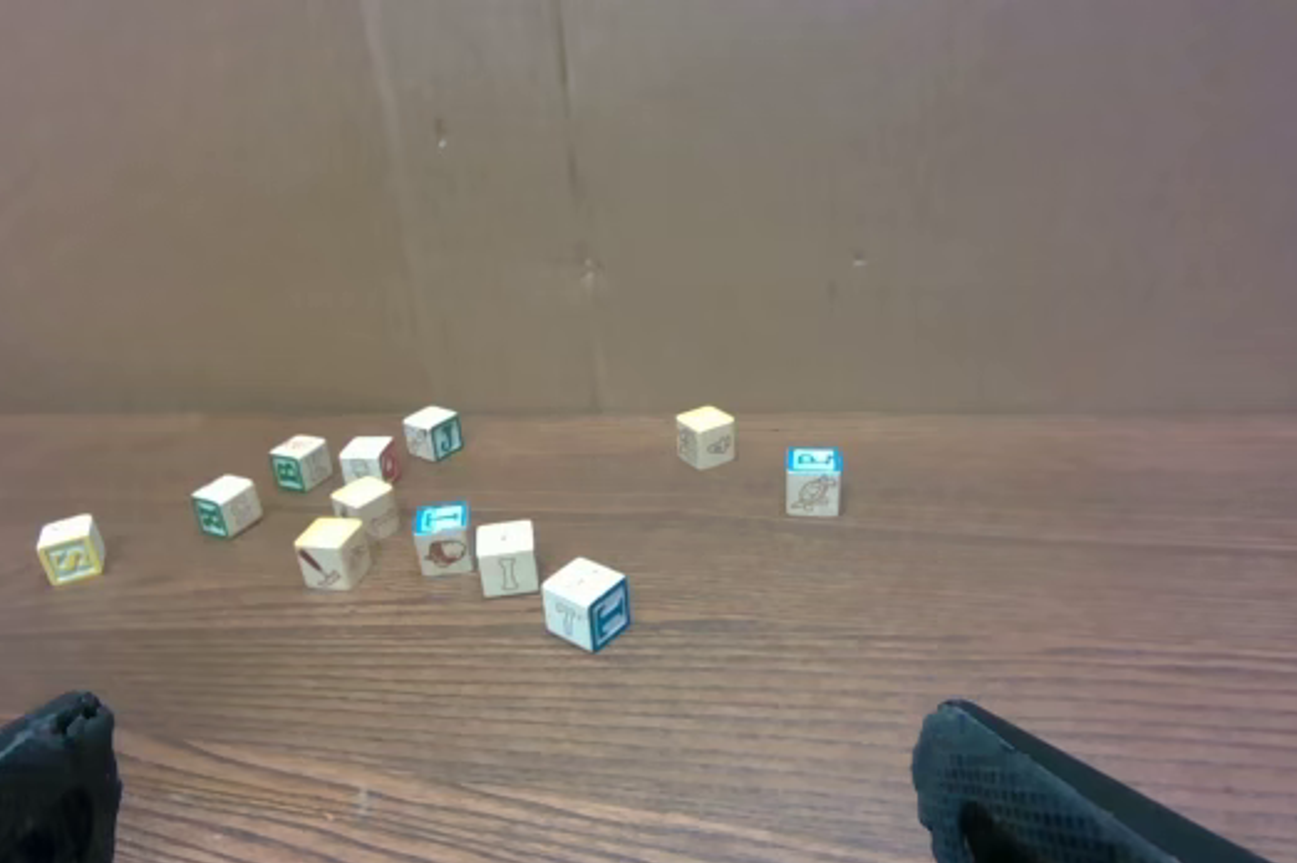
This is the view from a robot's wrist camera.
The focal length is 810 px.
With x growing to the right, is centre_x minus the pale cube located at (333, 544)'s x greater than zero? yes
Turn the photo upside down with a half-turn. Is the pale cube located at (333, 544) then to the right or left of the printed cube located at (586, 586)? right
